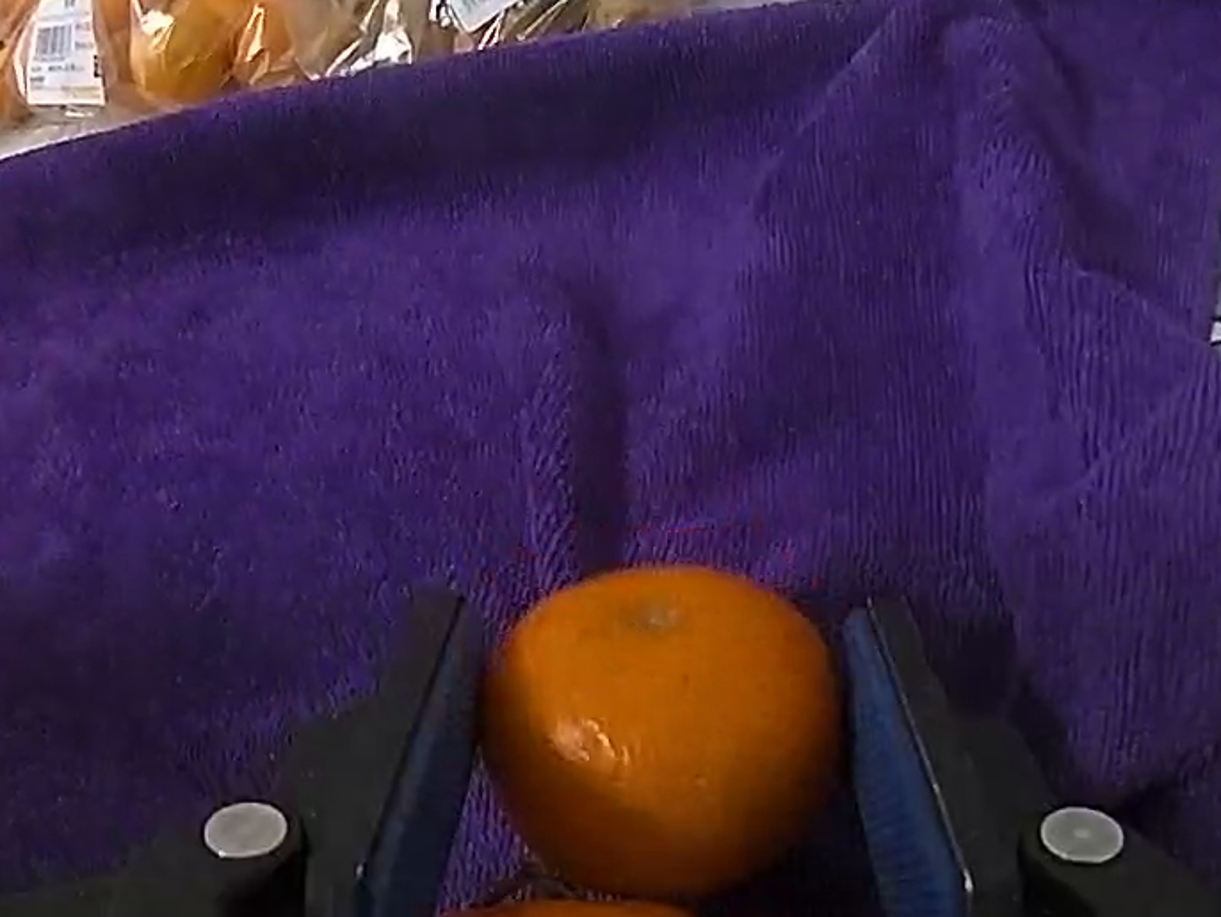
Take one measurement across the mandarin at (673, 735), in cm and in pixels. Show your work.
Physical size ≈ 3.6 cm
Edges: (486, 735), (840, 735)
Apparent size = 840 − 486 = 354 px
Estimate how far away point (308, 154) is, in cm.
22.7
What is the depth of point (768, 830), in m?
0.100
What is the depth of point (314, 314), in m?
0.218
